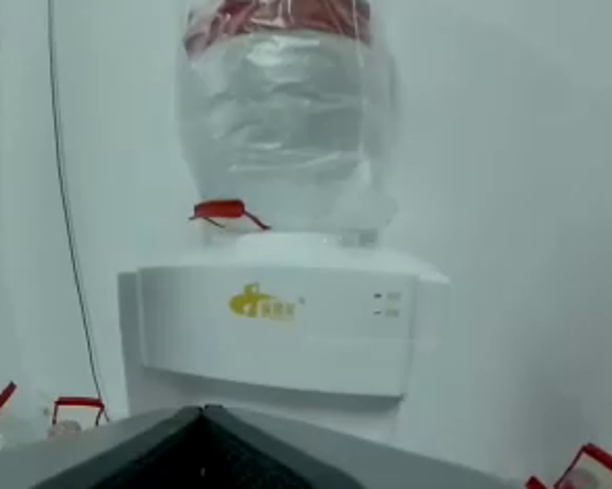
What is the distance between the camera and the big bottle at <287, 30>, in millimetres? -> About 273 millimetres from the camera.
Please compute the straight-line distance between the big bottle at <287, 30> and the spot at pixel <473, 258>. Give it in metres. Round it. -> About 0.42 metres.
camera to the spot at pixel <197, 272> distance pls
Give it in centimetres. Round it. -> Around 27 centimetres.
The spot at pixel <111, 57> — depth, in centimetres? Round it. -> It's about 53 centimetres away.
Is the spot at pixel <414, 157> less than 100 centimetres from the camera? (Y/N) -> Y.
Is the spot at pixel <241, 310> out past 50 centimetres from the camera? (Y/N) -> N.
